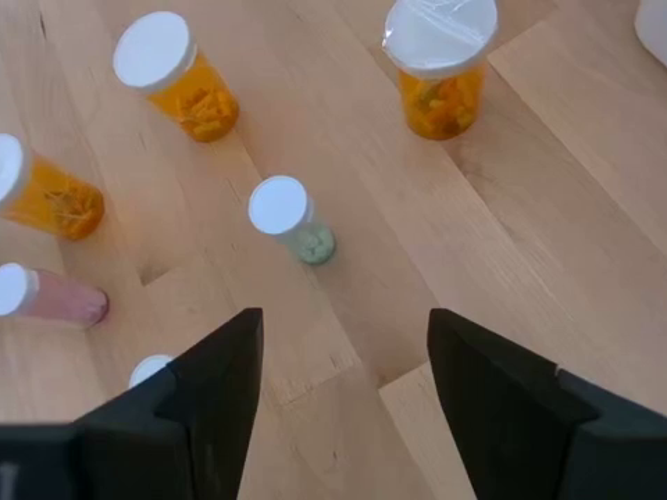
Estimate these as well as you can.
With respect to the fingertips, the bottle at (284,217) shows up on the left side of the frame.
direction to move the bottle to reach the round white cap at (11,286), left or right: left
